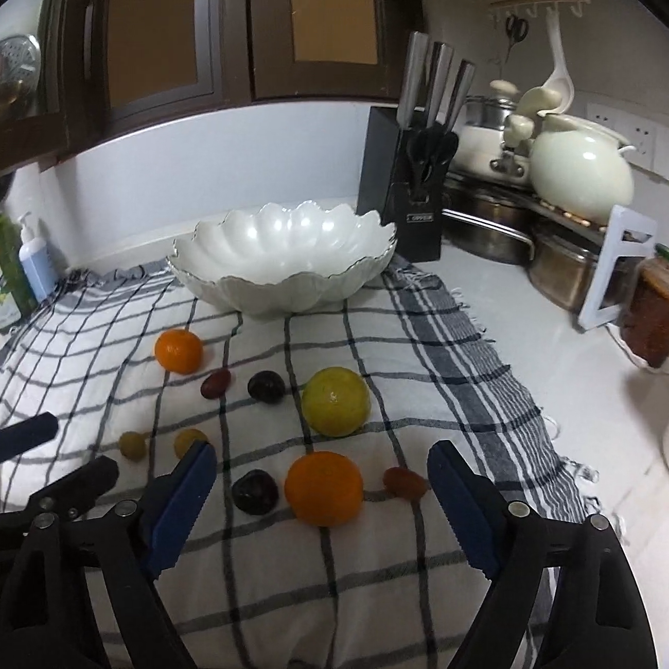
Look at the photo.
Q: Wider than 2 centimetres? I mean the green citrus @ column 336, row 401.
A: Yes
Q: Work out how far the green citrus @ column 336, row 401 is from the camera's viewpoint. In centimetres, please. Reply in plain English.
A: Seen from the camera, the green citrus @ column 336, row 401 lies at a depth of 20.3 centimetres.
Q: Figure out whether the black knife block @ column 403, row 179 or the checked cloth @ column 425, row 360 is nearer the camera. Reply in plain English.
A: The nearer to the camera, of the checked cloth @ column 425, row 360 and the black knife block @ column 403, row 179, is the checked cloth.
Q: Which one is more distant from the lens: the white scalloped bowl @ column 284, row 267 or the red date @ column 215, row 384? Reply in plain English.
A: Of the white scalloped bowl @ column 284, row 267 and the red date @ column 215, row 384, the one sitting further away is the white scalloped bowl.
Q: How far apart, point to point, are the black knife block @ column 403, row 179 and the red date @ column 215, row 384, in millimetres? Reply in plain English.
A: The estimated distance from the red date @ column 215, row 384 to the black knife block @ column 403, row 179 is 345 millimetres.
